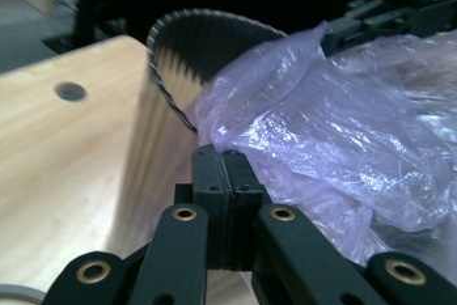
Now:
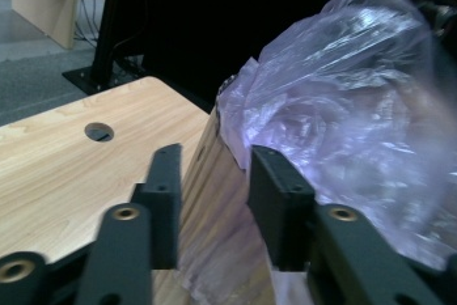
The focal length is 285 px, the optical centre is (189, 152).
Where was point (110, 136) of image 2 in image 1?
[81, 95]
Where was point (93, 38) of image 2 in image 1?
[73, 2]
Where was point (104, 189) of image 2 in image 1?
[74, 146]
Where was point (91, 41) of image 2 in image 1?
[70, 5]
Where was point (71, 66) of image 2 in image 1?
[50, 31]
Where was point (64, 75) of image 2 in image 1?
[44, 42]
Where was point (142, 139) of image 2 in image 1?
[114, 98]
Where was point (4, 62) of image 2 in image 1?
out of view
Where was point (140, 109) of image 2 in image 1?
[114, 68]
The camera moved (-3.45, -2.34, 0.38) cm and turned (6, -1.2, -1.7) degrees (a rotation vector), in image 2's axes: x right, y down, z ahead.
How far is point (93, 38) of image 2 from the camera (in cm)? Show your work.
Same point in image 1: (73, 2)
Lens distortion: small
Corrected for the turn = (73, 2) rotated by (-6, 1.2, 1.7) degrees = (89, 36)
Disparity in x = 89 - 93 = -4 px, too small to triangulate
Depth by eye: about 200.8 cm
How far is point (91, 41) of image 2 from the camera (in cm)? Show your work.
Same point in image 1: (70, 5)
Lens distortion: small
Corrected for the turn = (70, 5) rotated by (-6, 1.2, 1.7) degrees = (86, 39)
Disparity in x = 86 - 91 = -5 px, too small to triangulate
Depth by eye: about 201.5 cm
